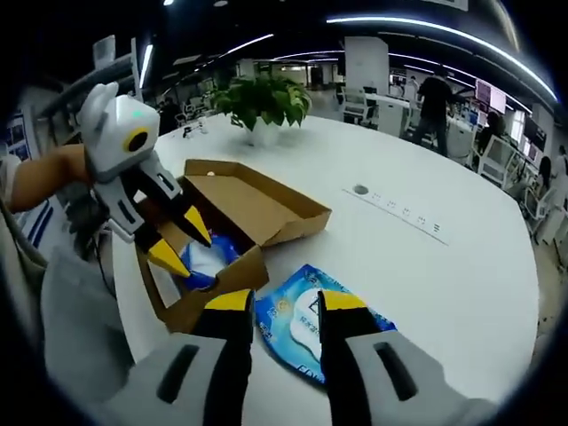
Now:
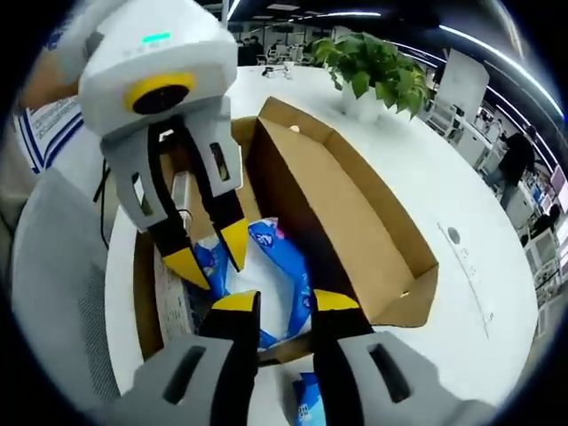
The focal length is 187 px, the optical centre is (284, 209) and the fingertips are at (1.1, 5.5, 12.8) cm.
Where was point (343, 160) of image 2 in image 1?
[249, 180]
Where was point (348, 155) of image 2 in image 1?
[251, 176]
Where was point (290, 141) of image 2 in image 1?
[209, 184]
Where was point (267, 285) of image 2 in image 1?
[216, 262]
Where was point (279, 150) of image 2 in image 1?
[200, 191]
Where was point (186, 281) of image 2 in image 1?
[172, 271]
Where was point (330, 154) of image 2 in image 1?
[240, 180]
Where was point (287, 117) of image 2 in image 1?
[202, 169]
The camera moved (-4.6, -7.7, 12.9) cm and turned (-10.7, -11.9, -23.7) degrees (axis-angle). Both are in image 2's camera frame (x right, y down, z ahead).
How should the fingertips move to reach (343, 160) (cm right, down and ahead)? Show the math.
Same point in image 1: (249, 180)
Lens distortion: too large to triangulate
Depth ≈ 31.2 cm
Right of the camera ≈ 10.5 cm
Down from the camera ≈ -8.8 cm
Offset = (right, down, depth) - fingertips = (10.5, -8.8, 31.2) - (1.1, 5.5, 12.8) = (9.4, -14.3, 18.4) cm
Between the fingers? no
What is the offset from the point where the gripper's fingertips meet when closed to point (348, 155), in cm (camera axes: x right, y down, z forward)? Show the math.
Same point in image 1: (251, 176)
Lens distortion: too large to triangulate
Depth ≈ 30.6 cm
Right of the camera ≈ 11.2 cm
Down from the camera ≈ -9.5 cm
Offset = (right, down, depth) - fingertips = (11.2, -9.5, 30.6) - (1.1, 5.5, 12.8) = (10.1, -15.0, 17.8) cm
Between the fingers? no
